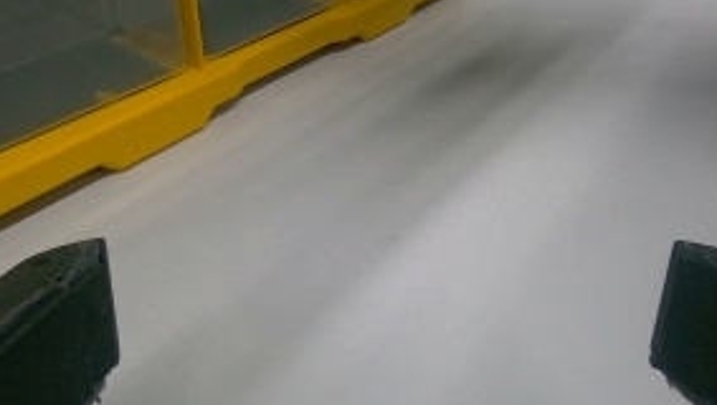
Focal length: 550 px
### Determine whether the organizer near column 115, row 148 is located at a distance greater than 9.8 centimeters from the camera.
Yes.

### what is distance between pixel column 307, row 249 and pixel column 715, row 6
43.0 centimeters.

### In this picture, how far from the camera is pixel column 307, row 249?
21.5 centimeters.

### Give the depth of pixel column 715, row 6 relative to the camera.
45.9 centimeters.

